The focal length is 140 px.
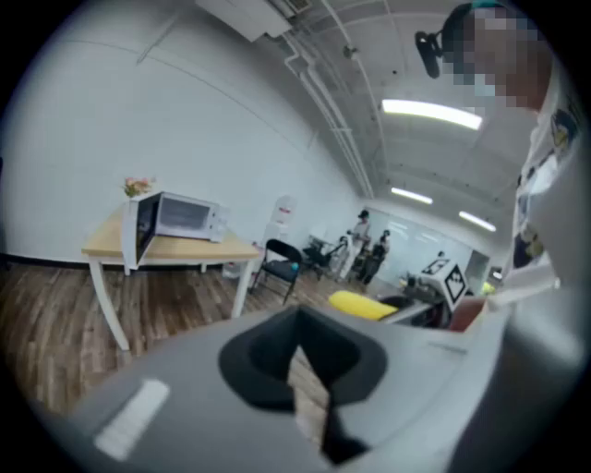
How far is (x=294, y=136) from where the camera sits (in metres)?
1.990

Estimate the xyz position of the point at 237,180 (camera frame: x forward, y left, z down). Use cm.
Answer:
(161.8, 75.1, -72.4)

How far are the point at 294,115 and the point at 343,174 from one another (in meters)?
2.354

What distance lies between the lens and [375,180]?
4.775 m

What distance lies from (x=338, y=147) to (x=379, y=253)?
3.390 m

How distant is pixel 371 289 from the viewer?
3.410 m

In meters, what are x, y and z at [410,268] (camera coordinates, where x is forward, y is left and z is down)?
(4.286, -4.232, 1.156)

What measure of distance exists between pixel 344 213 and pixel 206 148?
173.34 inches

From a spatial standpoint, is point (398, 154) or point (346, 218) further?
point (346, 218)

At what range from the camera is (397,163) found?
3456 mm

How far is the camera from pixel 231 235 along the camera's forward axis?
1131mm

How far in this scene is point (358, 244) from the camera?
10.693ft

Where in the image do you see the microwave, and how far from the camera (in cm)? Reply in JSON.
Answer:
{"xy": [176, 217], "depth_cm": 68.5}

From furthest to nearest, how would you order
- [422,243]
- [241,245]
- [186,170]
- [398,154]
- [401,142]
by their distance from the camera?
[422,243]
[398,154]
[401,142]
[186,170]
[241,245]

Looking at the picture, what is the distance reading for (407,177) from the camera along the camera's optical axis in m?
3.779

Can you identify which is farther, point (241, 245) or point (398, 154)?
point (398, 154)

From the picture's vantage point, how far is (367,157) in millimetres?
3627

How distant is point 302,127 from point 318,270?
283.6 cm
